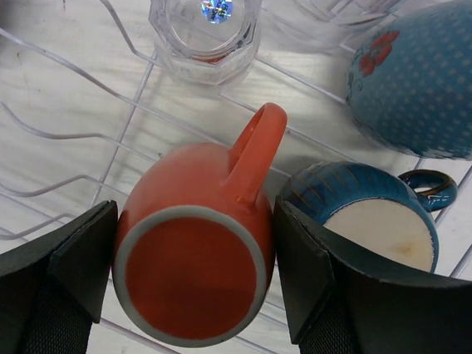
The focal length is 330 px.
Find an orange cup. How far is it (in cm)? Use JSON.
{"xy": [194, 264], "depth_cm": 11.6}
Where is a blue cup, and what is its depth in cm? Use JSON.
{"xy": [373, 208], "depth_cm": 15.3}
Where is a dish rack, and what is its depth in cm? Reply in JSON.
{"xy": [62, 108], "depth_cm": 23.5}
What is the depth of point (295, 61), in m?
0.22
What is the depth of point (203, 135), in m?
0.23
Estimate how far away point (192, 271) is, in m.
0.12
